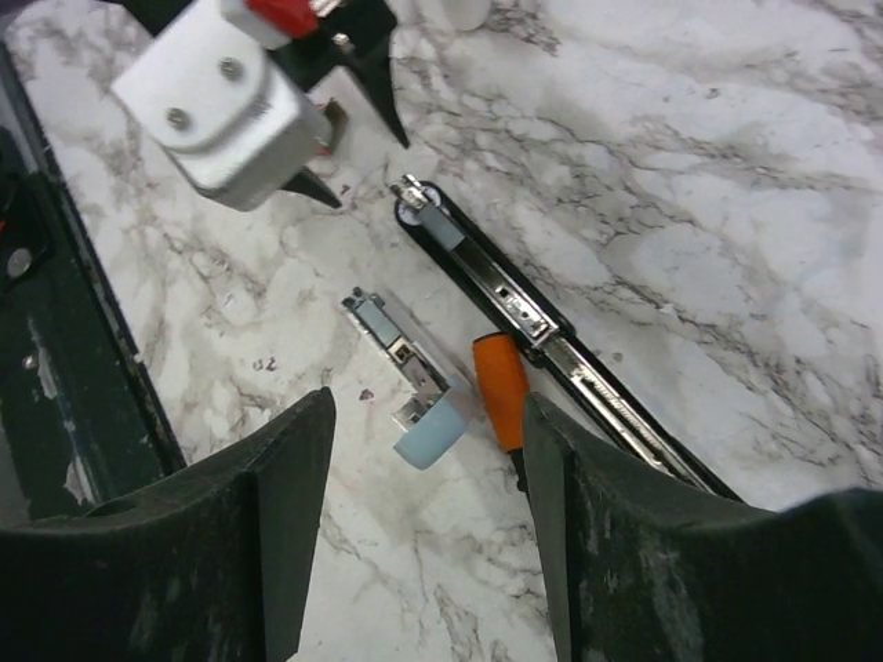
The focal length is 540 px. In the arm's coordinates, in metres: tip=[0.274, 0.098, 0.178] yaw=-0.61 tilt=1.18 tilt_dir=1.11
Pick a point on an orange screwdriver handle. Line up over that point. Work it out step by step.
Orange screwdriver handle: pixel (504, 385)
Where the gripper would land: (538, 450)
Error right in the image: about -0.012 m
Error up in the image: about 0.032 m
Image right, in the arm's axes = (cos(yaw), sin(yaw)) = (cos(-0.61), sin(-0.61)) = (0.820, -0.573)
Image up, in the arm's axes = (-sin(yaw), cos(yaw)) = (0.573, 0.820)
Move = error right * image right + error up * image up = -0.012 * (0.820, -0.573) + 0.032 * (0.573, 0.820) = (0.008, 0.033) m
Target = tip + move = (0.274, 0.098) + (0.008, 0.033) = (0.282, 0.131) m
Length of the move = sqrt(0.008^2 + 0.033^2) = 0.034 m
Lined up already (within 0.02 m)? 0.034 >= 0.02, so no
